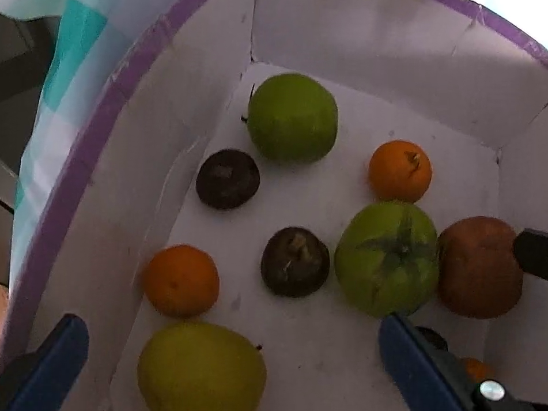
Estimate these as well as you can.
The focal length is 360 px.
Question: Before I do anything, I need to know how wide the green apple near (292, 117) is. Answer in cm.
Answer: 5.9

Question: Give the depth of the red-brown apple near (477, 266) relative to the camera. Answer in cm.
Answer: 16.9

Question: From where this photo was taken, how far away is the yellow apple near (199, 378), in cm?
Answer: 15.2

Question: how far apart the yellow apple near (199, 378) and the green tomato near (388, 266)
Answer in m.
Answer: 0.107

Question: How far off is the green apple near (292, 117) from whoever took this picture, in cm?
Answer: 20.2

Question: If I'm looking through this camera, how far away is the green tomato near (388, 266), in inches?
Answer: 6.6

